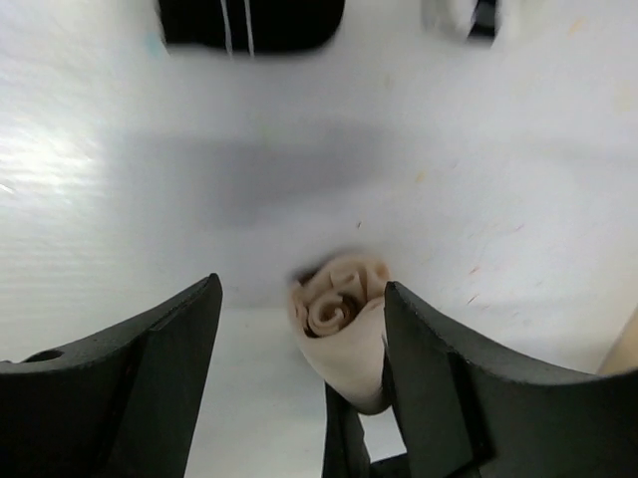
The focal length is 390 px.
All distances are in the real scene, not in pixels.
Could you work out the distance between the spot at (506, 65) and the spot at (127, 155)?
Close to 182 mm.
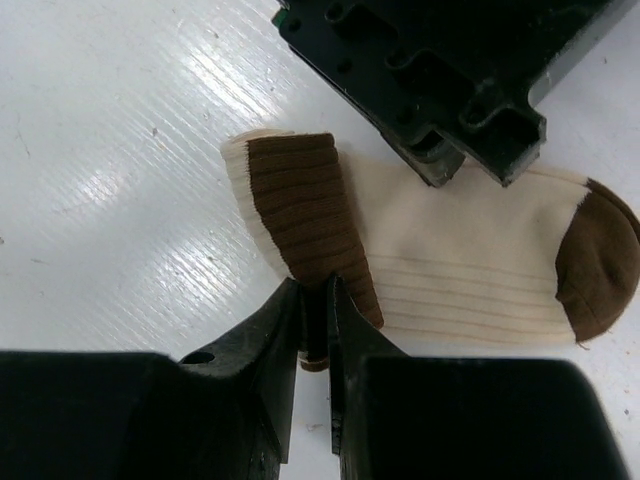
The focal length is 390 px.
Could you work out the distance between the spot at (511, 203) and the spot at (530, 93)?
Close to 119 mm.
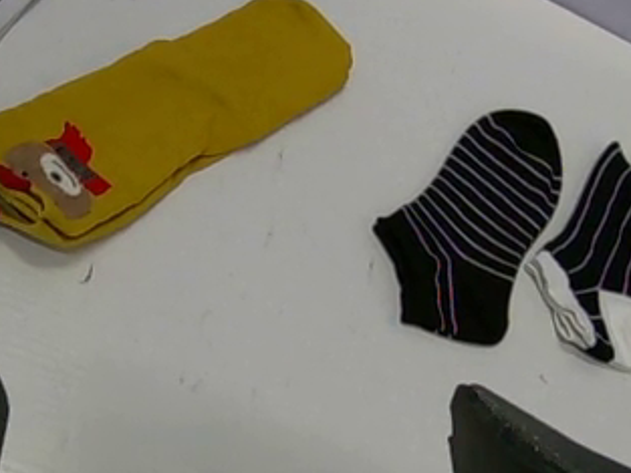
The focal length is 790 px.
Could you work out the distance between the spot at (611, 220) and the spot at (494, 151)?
Close to 96 mm.
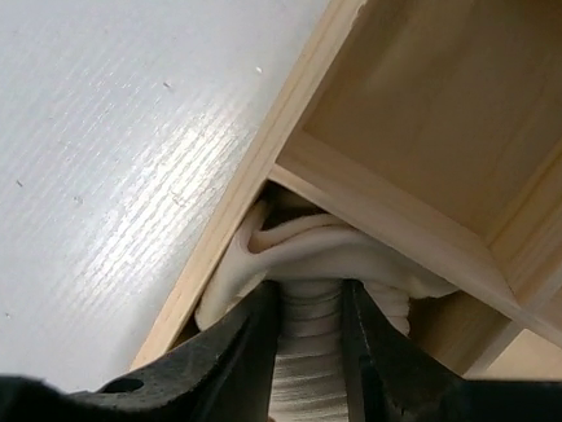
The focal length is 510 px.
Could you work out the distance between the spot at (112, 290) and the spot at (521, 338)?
Close to 158 mm.
